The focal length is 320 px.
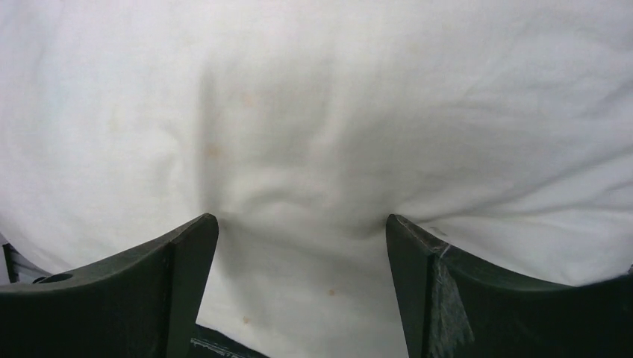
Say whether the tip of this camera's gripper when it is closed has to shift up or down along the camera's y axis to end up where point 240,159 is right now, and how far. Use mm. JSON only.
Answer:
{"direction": "up", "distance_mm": 27}

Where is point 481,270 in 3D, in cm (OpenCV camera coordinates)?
(4.0, 2.2, 7.9)

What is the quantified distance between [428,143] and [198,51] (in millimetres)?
96

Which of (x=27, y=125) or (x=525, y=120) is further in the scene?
(x=27, y=125)

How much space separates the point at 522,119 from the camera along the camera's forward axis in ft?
0.330

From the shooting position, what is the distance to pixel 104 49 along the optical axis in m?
0.147

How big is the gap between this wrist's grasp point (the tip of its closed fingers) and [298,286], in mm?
34

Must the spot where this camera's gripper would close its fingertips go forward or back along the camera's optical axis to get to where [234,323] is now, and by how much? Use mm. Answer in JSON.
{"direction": "forward", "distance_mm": 31}

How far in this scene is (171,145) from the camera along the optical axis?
0.475 ft

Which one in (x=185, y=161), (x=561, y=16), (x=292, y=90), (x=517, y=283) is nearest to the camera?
(x=517, y=283)

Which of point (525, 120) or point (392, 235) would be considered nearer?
point (525, 120)

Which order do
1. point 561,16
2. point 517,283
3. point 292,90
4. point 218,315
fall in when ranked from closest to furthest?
1. point 517,283
2. point 561,16
3. point 292,90
4. point 218,315

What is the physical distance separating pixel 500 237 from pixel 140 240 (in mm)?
179

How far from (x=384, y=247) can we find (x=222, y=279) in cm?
8.8

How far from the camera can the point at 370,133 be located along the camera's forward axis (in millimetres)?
116

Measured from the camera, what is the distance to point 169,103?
0.456 ft

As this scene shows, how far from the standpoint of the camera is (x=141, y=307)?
0.083 meters

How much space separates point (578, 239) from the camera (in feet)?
0.362

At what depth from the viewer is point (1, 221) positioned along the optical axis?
0.250 metres

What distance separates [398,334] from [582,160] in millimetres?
103

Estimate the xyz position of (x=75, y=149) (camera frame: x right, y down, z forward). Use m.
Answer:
(-0.129, -0.017, 0.170)

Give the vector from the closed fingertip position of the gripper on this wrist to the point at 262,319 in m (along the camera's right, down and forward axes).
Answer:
(-0.021, 0.055, 0.021)

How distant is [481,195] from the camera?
11.5cm

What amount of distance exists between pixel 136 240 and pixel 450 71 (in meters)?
0.177

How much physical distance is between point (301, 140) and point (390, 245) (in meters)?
0.058

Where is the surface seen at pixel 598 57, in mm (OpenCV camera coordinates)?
(81, -36, 92)

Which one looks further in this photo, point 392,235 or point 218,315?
point 218,315
